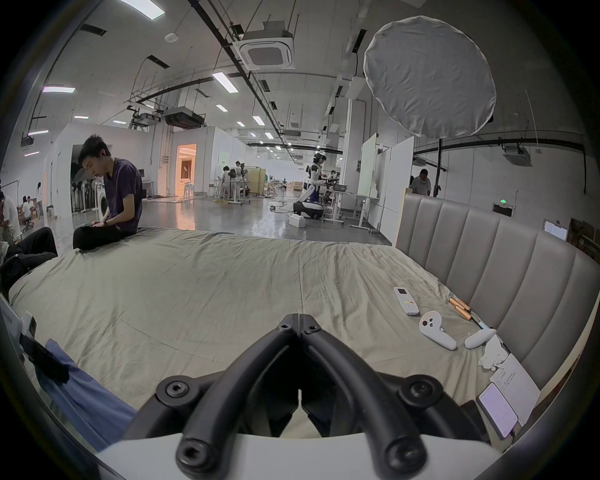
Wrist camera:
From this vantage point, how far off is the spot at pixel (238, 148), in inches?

262.2in.

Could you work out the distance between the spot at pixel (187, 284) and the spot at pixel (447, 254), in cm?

96.0cm.

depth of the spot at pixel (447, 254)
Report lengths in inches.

22.3in.

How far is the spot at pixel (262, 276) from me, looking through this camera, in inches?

22.7in.

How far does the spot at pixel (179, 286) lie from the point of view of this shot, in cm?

44.1cm.

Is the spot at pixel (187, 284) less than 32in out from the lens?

Yep.

